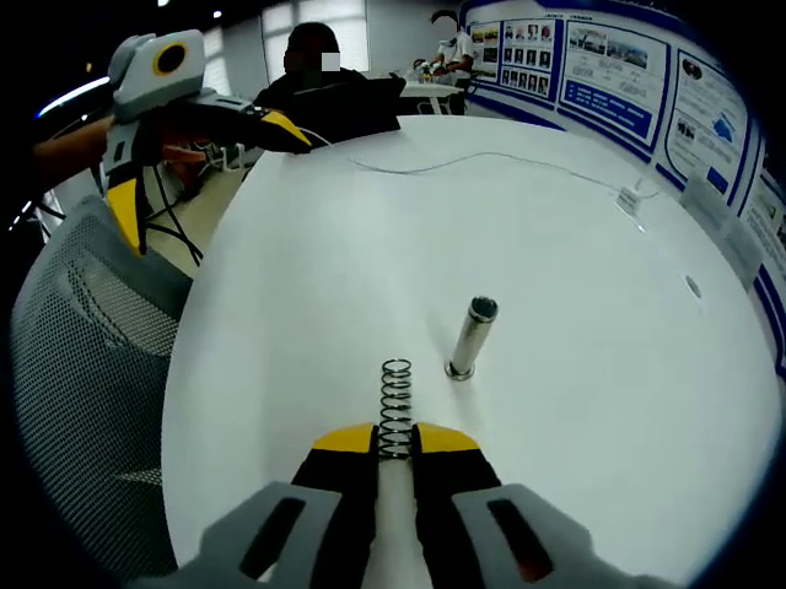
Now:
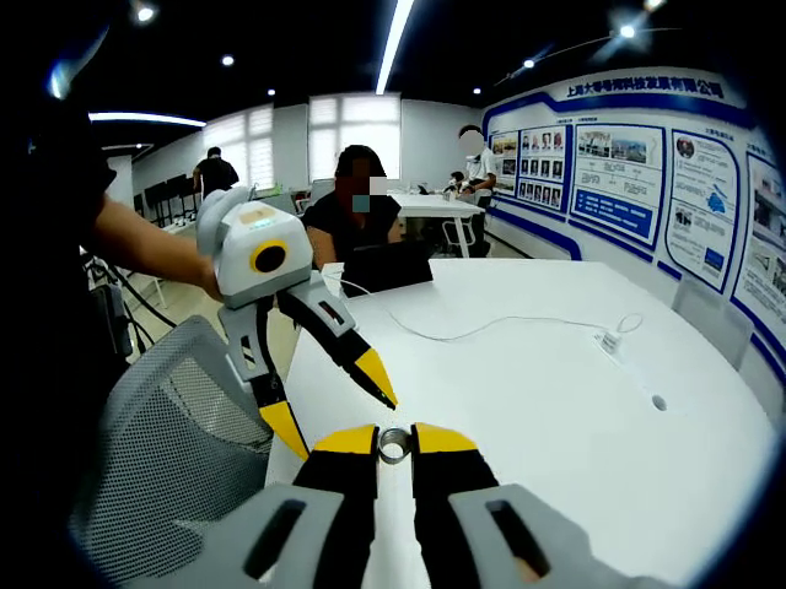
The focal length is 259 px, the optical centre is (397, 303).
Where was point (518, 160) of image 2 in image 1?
[501, 48]
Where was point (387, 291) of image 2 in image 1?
[346, 141]
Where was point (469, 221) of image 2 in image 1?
[447, 102]
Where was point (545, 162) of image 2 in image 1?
[531, 52]
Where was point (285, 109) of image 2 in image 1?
[237, 26]
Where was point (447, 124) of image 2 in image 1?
[419, 19]
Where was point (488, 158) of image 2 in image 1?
[464, 42]
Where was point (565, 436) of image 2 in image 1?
[601, 296]
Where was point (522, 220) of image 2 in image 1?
[505, 106]
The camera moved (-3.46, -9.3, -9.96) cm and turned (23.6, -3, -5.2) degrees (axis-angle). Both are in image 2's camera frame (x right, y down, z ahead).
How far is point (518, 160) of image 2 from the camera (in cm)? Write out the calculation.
In image 1: (501, 48)
Lens distortion: too large to triangulate
Depth ≈ 306.2 cm
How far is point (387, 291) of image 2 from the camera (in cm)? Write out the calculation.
In image 1: (346, 141)
Lens distortion: too large to triangulate
Depth ≈ 61.0 cm
